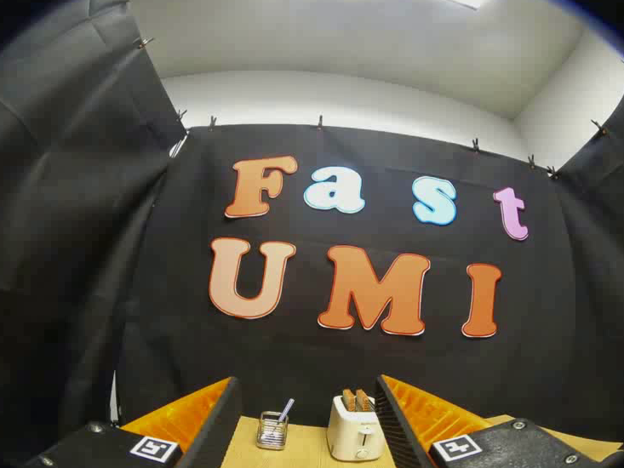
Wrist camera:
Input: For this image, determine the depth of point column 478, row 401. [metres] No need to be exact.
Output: 0.67m
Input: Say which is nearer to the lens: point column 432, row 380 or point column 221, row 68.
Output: Point column 432, row 380
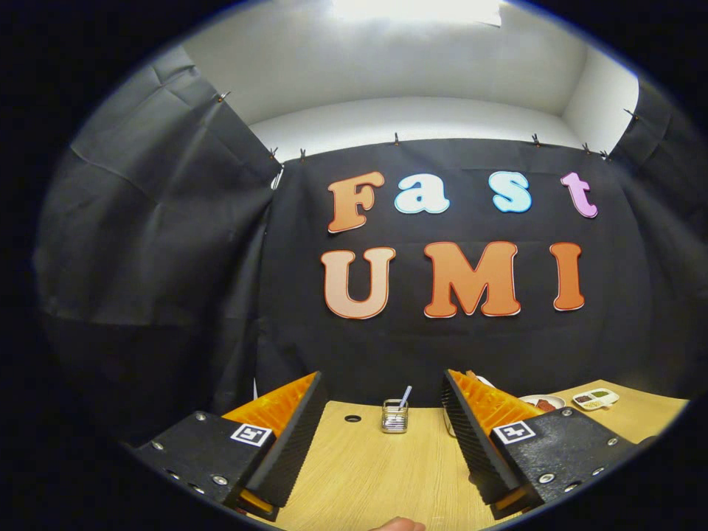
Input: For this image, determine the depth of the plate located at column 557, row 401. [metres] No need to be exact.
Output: 0.44m
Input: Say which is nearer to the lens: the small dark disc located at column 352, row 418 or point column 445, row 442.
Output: Point column 445, row 442
